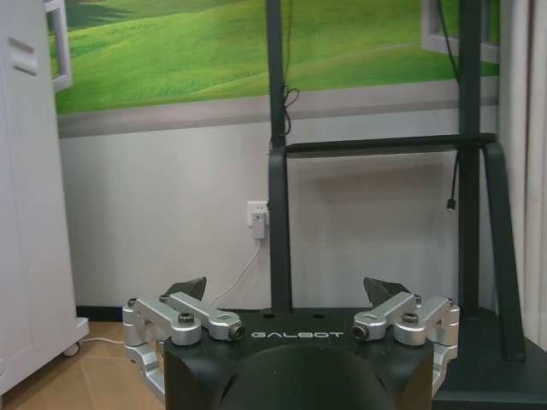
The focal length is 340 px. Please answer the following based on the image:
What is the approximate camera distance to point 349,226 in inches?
42.62

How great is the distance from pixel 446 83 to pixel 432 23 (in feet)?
0.592

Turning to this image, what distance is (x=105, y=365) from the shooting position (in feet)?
3.150

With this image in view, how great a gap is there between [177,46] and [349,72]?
568 mm

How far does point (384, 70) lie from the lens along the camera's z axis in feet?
3.341

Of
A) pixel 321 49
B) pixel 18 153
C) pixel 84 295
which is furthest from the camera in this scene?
pixel 84 295

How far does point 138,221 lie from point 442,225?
101.8cm

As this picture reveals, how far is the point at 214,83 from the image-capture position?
1.100 m

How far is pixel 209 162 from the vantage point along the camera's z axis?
3.712 feet

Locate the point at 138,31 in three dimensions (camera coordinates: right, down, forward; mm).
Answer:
(-441, -594, 1120)

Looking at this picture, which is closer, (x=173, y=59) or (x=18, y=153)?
(x=18, y=153)

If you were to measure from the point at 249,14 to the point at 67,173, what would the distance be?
33.07 inches

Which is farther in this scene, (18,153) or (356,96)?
(356,96)

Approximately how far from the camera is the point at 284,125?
94.1 cm

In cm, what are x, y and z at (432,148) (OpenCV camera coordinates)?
(41.2, -14.9, 84.0)

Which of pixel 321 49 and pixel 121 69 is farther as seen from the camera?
pixel 121 69

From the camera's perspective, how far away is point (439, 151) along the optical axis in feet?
3.086

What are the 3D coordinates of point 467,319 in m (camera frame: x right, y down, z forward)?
(0.561, 0.318, 0.938)

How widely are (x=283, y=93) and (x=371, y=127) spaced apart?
30.6 centimetres

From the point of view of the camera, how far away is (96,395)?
830 mm

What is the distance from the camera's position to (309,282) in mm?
1119

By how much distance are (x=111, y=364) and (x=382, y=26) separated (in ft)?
4.212

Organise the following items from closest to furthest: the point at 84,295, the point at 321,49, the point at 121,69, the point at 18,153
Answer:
the point at 18,153 < the point at 321,49 < the point at 121,69 < the point at 84,295
